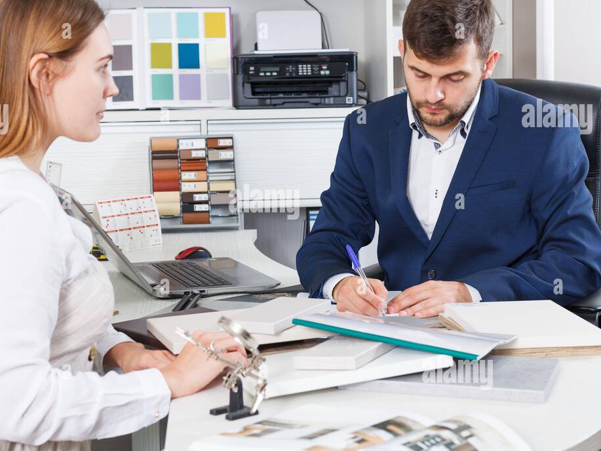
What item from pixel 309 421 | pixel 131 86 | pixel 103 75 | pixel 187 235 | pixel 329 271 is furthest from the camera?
pixel 131 86

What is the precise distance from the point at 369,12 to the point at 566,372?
2586mm

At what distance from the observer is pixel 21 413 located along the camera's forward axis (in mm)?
862

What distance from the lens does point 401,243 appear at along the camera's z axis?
74.2 inches

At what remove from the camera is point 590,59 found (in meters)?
2.66

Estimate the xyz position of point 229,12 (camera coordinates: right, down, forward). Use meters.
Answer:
(-0.29, -0.86, 3.19)

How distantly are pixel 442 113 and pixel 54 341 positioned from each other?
1080 mm

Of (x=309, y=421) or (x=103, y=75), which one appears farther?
(x=103, y=75)

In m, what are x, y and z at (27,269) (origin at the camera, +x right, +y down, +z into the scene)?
(-0.31, 0.05, 0.87)

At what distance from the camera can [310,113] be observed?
3.07 m

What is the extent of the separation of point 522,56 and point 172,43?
4.41ft

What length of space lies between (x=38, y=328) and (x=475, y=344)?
1.79 feet

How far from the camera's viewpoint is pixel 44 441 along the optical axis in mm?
886

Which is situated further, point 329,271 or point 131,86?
point 131,86

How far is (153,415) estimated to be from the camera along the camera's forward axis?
960mm

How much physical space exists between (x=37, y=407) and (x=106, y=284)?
231 millimetres

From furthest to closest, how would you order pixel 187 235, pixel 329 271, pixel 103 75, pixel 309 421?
pixel 187 235 → pixel 329 271 → pixel 103 75 → pixel 309 421

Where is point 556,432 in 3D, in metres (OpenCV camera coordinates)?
(0.27, 0.22, 0.85)

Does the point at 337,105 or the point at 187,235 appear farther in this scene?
the point at 337,105

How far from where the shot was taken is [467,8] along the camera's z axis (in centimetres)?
170

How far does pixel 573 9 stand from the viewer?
2656 millimetres

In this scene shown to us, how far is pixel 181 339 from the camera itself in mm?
1150

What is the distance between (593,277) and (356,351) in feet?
2.75
